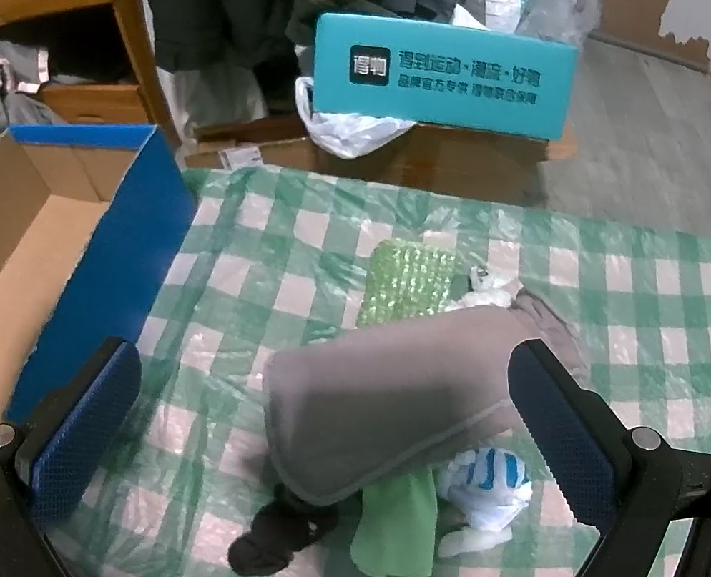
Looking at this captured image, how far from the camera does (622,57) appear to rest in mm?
1237

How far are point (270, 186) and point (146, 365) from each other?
0.20m

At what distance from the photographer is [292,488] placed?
24.0cm

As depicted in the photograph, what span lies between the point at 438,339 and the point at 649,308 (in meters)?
0.24

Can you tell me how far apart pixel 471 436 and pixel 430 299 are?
0.12 m

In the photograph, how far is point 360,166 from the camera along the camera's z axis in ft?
2.18

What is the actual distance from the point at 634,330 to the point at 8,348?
0.59 m

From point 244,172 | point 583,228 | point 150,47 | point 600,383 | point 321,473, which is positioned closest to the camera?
point 321,473

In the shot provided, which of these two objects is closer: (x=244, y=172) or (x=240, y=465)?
(x=240, y=465)

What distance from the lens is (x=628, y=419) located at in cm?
31.1

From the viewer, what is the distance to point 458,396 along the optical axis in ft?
0.86

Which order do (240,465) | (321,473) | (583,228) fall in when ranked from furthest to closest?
(583,228) > (240,465) > (321,473)

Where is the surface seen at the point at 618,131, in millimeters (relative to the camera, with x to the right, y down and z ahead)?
(748, -406, 1022)

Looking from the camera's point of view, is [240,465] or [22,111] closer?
[240,465]

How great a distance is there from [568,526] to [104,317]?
0.38 m

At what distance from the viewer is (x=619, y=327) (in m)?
0.35

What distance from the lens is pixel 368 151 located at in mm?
576

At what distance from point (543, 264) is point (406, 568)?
278mm

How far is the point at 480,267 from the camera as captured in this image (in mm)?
372

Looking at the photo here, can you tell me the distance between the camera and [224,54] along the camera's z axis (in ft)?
1.98

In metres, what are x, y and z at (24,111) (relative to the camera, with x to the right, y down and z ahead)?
(-0.809, -0.403, 0.790)

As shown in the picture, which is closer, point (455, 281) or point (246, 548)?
point (246, 548)

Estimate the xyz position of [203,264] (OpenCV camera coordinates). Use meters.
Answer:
(-0.133, -0.019, 0.373)
